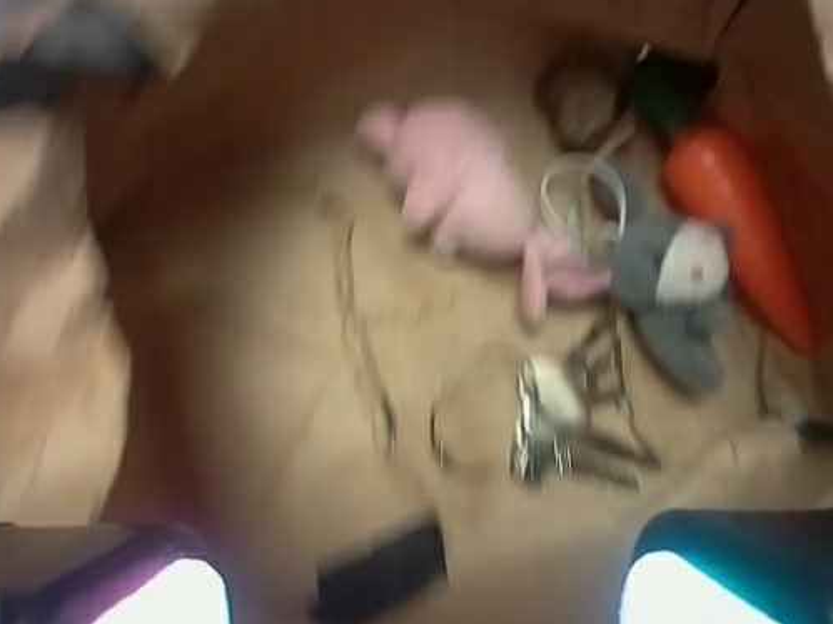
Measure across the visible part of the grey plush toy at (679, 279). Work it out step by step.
Actual span ≈ 3.8 cm
Opposite edges: (611, 279), (726, 279)
Apparent span = 726 - 611 = 115 px
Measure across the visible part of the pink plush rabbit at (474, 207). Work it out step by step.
Actual span ≈ 4.0 cm
Opposite edges: (432, 241), (518, 174)
Apparent span = sqrt((518 - 432)^2 + (241 - 174)^2) = 109 px
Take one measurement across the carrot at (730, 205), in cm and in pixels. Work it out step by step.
Actual span ≈ 9.1 cm
Opposite edges: (681, 132), (812, 328)
Apparent span = sqrt((812 - 681)^2 + (328 - 132)^2) = 236 px
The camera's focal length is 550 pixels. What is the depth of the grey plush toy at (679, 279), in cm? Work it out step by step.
Depth = focal length * actual span / apparent span = 550 * 3.8 / 115 = 18.2 cm
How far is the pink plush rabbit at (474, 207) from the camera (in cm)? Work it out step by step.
Depth = focal length * actual span / apparent span = 550 * 4.0 / 109 = 20.2 cm
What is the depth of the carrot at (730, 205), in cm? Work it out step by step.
Depth = focal length * actual span / apparent span = 550 * 9.1 / 236 = 21.2 cm
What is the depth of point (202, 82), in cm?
17.9
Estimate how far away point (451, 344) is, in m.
0.221
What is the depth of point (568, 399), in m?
0.223
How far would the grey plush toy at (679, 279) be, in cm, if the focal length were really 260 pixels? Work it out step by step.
Depth = focal length * actual span / apparent span = 260 * 3.8 / 115 = 8.6 cm
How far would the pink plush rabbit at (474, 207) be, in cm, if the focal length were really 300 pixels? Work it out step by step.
Depth = focal length * actual span / apparent span = 300 * 4.0 / 109 = 11.0 cm
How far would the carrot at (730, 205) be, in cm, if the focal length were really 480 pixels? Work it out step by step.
Depth = focal length * actual span / apparent span = 480 * 9.1 / 236 = 18.5 cm
